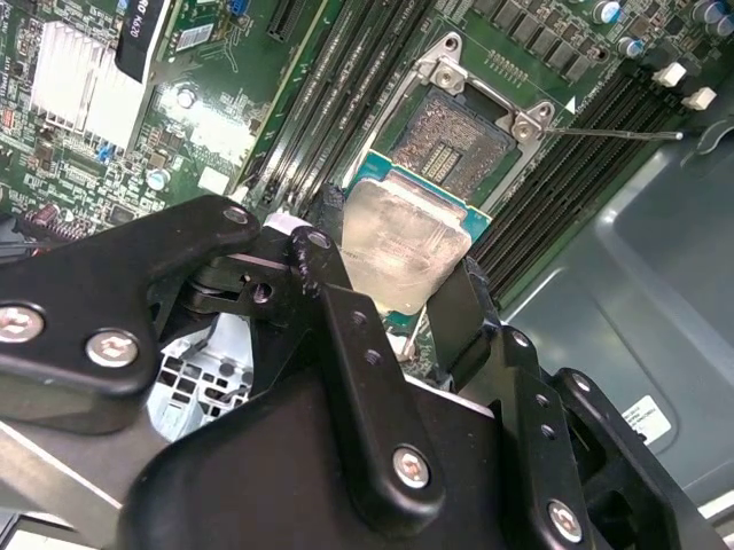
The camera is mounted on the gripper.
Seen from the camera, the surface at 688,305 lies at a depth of 0.182 metres.
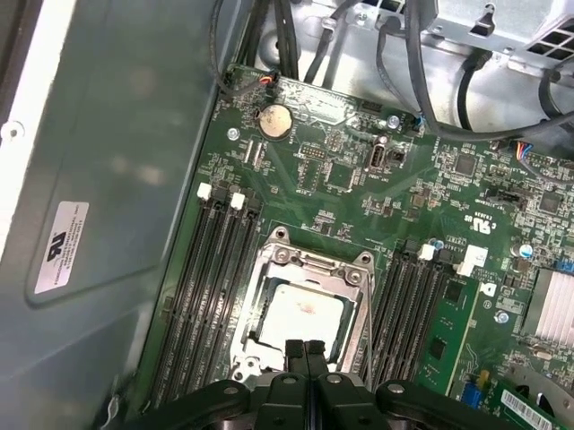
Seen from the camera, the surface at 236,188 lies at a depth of 0.222 metres.
